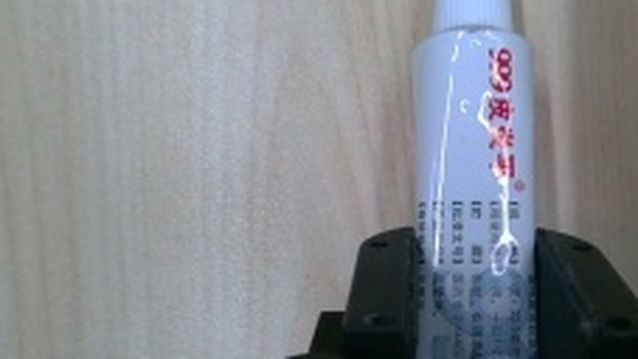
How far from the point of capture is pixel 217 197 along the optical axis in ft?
0.42

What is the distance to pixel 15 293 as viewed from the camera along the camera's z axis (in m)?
0.14

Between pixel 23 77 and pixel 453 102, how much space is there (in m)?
0.10

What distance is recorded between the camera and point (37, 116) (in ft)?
0.45

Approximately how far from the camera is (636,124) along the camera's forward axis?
11.5 centimetres

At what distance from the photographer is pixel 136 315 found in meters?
0.13

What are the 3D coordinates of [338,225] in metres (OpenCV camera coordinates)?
(0.004, 0.009, 0.125)

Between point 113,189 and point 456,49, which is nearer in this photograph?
point 456,49

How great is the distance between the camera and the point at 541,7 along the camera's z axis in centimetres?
12.0

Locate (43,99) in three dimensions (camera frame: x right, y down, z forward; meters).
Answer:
(-0.056, -0.016, 0.137)

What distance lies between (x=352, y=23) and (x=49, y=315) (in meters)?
0.09

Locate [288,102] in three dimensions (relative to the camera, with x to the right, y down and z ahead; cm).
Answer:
(-0.6, -1.5, 12.8)

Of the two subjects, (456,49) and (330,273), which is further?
(330,273)

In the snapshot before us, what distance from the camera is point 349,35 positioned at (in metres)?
0.13

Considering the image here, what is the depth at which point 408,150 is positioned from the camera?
0.12 metres

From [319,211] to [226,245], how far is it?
0.80 inches

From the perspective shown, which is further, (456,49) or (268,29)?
(268,29)

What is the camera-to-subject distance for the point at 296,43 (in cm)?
12.9

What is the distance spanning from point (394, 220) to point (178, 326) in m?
0.05
